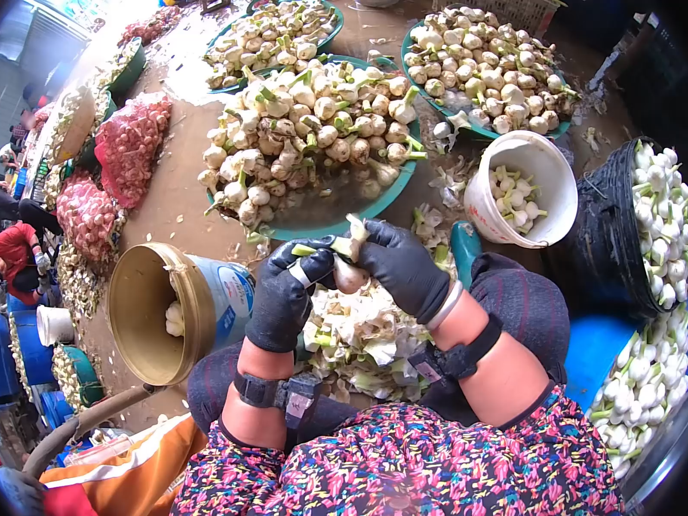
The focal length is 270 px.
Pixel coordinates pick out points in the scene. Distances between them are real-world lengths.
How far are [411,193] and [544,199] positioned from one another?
398 millimetres

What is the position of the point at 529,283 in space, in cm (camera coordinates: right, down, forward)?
(23.1, 3.1, 27.0)

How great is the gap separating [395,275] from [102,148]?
1.357 metres

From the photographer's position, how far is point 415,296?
0.243m

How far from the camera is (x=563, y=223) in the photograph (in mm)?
480

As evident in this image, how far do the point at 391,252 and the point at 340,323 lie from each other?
298mm

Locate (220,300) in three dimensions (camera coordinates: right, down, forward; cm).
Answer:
(-27.2, 9.4, 53.4)

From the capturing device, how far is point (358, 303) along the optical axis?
0.523 meters

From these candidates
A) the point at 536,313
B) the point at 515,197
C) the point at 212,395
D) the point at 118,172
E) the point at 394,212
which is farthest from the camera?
the point at 118,172

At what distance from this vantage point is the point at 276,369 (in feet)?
0.907

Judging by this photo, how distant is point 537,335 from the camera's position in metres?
0.228

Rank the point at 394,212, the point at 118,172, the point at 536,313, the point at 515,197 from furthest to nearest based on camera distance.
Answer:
the point at 118,172 → the point at 394,212 → the point at 515,197 → the point at 536,313

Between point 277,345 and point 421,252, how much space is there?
7.03 inches

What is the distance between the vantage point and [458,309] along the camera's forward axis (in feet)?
0.757

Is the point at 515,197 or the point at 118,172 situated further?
the point at 118,172

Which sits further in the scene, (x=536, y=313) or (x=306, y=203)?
(x=306, y=203)

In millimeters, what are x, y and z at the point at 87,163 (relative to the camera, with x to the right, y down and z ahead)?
(-1643, -615, 1005)

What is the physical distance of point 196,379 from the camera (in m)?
0.319

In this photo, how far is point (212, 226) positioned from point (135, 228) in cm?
53.3

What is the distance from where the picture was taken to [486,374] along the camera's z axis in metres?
0.211

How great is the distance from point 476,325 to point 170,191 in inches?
46.36

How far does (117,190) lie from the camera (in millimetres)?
920

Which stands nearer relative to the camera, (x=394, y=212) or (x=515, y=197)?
(x=515, y=197)
